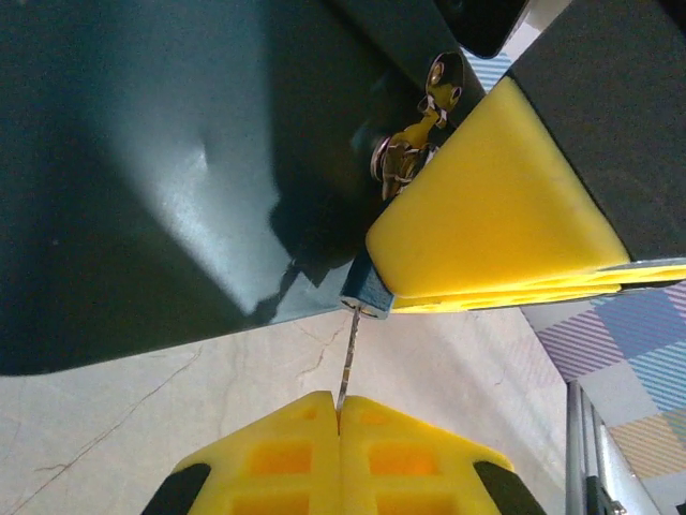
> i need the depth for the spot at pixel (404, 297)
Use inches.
3.2 in
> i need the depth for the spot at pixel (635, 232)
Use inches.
2.5 in
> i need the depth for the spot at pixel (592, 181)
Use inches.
2.6 in
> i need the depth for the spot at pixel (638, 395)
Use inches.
24.1 in
